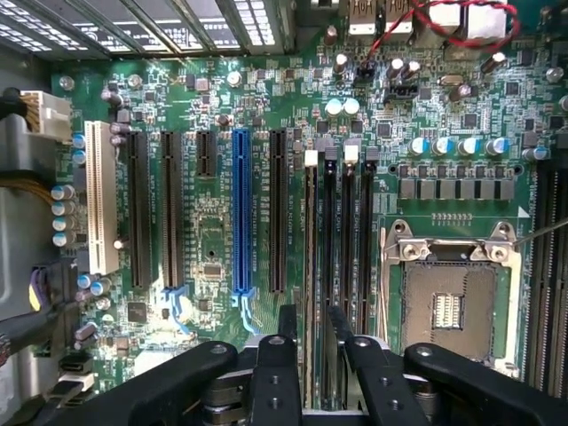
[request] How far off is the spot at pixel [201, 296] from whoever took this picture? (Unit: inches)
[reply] approximately 8.2 inches
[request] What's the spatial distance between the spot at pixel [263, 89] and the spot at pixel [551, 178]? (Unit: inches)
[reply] approximately 6.4 inches
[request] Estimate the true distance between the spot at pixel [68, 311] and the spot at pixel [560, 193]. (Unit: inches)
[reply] approximately 11.1 inches
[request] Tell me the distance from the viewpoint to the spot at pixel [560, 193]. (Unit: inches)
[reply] approximately 7.3 inches
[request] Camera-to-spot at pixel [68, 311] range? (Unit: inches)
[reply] approximately 8.0 inches
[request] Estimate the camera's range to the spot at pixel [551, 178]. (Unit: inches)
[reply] approximately 7.2 inches
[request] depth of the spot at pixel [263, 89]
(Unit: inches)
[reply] approximately 7.6 inches
